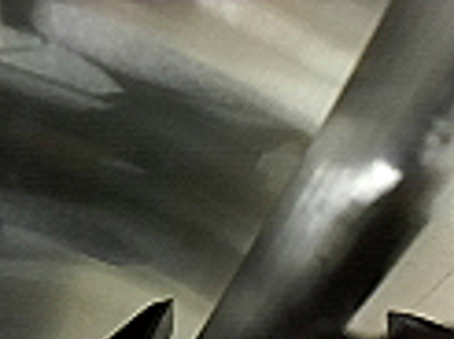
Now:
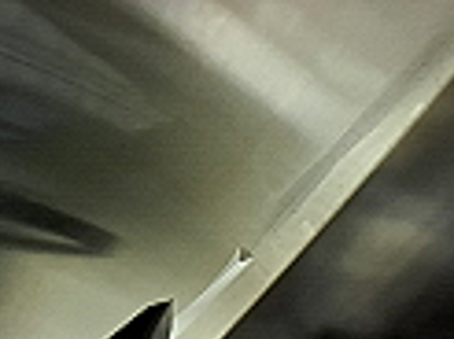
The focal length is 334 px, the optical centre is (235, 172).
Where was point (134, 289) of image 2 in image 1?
out of view
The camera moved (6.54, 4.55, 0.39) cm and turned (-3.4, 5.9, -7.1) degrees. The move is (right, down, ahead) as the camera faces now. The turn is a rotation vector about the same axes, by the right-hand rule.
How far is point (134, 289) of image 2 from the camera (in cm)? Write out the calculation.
Same point in image 1: out of view, so can't triangulate
Depth ≈ 15.3 cm
